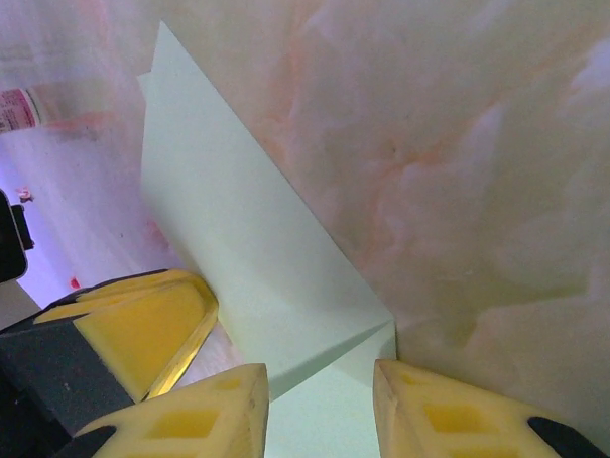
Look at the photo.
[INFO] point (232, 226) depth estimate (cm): 12.8
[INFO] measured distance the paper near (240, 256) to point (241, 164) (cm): 3.7
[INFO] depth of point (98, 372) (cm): 13.1
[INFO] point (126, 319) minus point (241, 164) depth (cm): 2.6
